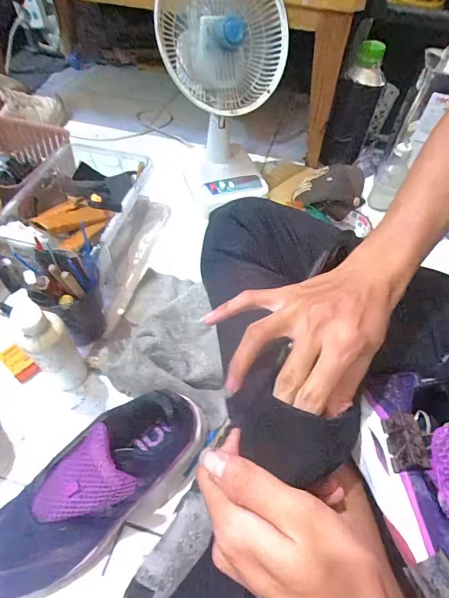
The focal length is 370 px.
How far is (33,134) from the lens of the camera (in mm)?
714

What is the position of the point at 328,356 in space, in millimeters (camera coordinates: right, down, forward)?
(70, 38, 248)

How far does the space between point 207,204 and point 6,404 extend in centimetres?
44.8

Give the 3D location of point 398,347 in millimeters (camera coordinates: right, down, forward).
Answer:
(169, 48, 362)

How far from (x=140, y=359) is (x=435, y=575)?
1.148 feet

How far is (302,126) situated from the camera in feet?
3.040

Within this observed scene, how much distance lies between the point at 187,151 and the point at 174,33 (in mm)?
243

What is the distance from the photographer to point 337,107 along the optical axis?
0.698 metres

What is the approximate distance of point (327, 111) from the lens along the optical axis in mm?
736

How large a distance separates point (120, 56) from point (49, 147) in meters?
0.495

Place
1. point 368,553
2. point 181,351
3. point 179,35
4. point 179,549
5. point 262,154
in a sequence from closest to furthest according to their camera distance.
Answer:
point 368,553
point 179,549
point 181,351
point 179,35
point 262,154

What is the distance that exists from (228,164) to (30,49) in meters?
0.771

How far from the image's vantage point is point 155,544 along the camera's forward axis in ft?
1.269

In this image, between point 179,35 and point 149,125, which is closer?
point 179,35

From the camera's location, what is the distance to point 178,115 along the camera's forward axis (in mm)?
889

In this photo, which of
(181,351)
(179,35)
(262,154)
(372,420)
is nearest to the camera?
(372,420)

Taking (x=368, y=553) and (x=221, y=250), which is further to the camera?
(x=221, y=250)

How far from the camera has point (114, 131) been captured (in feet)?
2.763

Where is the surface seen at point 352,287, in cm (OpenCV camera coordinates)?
(9.9, -0.8, 28.5)

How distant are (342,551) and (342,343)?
0.116 m

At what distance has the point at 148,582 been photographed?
1.119 ft

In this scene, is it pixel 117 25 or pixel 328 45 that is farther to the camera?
pixel 117 25

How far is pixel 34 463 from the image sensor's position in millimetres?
433
